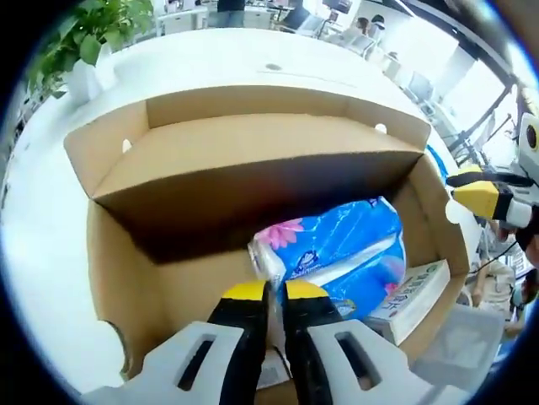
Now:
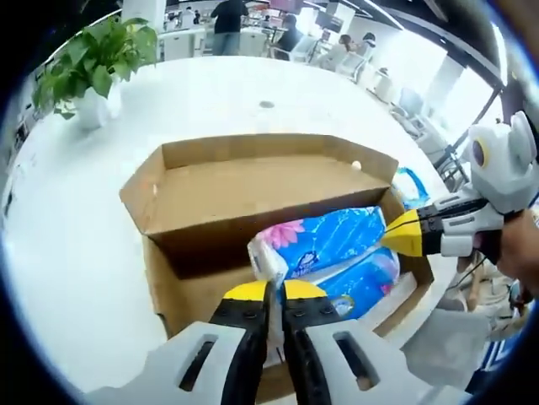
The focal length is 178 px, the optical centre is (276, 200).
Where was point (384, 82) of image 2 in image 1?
[393, 66]
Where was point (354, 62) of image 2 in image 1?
[364, 44]
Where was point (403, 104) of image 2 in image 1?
[413, 88]
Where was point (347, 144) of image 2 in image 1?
[371, 105]
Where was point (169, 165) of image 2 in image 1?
[153, 124]
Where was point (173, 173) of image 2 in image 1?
[155, 131]
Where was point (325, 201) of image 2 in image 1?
[358, 154]
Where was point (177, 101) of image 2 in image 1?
[173, 67]
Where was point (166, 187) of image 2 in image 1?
[142, 144]
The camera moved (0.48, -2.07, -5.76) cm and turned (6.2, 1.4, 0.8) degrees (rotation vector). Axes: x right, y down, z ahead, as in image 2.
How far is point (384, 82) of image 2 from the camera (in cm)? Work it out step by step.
Match in image 1: (393, 66)
Lens distortion: too large to triangulate
Estimated depth ≈ 313.5 cm
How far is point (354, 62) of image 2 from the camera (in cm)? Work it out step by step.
Match in image 1: (364, 44)
Lens distortion: too large to triangulate
Estimated depth ≈ 206.6 cm
